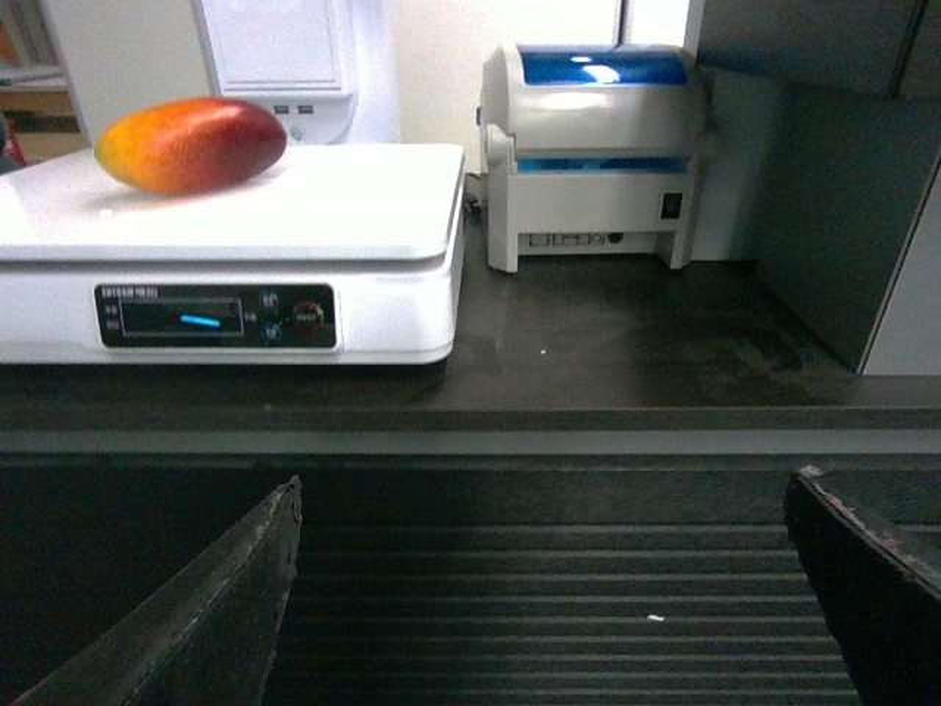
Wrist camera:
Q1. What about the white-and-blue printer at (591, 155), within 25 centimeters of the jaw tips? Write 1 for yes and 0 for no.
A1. 0

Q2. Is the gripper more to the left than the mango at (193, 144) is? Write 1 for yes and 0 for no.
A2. 0

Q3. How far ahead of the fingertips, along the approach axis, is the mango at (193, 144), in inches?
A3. Roughly 12.3 inches.

